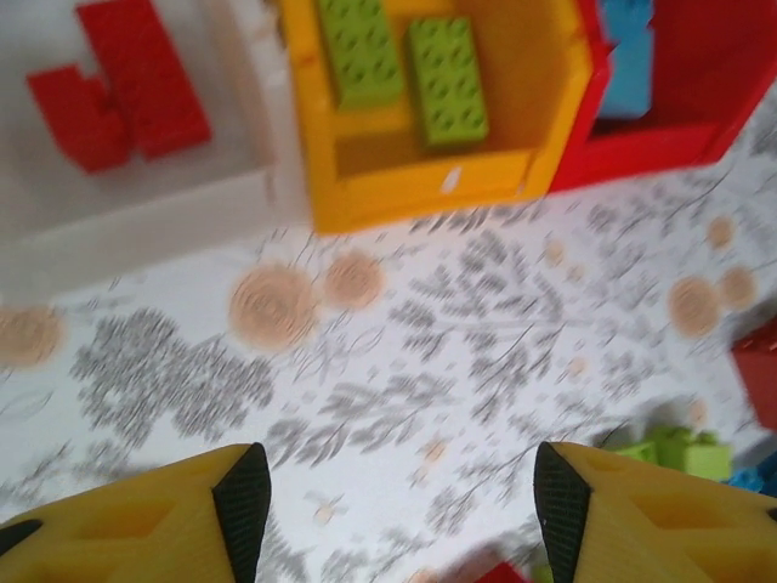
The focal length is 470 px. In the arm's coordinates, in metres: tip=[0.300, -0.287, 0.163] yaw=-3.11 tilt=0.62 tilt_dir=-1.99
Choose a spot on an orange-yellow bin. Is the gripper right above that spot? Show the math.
Orange-yellow bin: at (425, 193)
Going straight down, the gripper lands at: (311, 391)
Gap right in the image ≈ 0.047 m
Gap up in the image ≈ 0.092 m
Image right, in the arm's axes = (cos(yaw), sin(yaw)) = (cos(-3.11), sin(-3.11)) = (-1.000, -0.032)
Image up, in the arm's axes = (-sin(yaw), cos(yaw)) = (0.032, -1.000)
Move = gap right · image right + gap up · image up = 0.047 · (-1.000, -0.032) + 0.092 · (0.032, -1.000) = (-0.044, -0.094) m
New position = tip + move = (0.300, -0.287) + (-0.044, -0.094) = (0.256, -0.381) m
Distance to move = √((-0.044)² + (-0.094)²) = 0.104 m
Lined up (within 0.02 m)? 0.104 ≥ 0.02, so no
